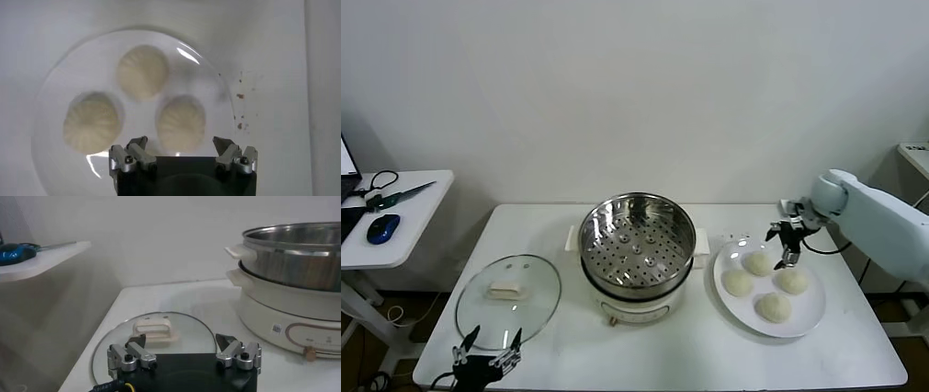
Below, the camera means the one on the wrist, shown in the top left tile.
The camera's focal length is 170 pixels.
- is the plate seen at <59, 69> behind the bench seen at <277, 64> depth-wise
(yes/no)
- No.
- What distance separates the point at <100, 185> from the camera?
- Approximately 27.4 centimetres.
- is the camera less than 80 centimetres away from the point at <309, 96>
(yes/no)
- Yes.
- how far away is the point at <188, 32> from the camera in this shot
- Approximately 31.8 centimetres.
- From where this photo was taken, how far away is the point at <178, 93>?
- Approximately 30.3 centimetres.
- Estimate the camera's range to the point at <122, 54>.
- Approximately 28.4 centimetres.
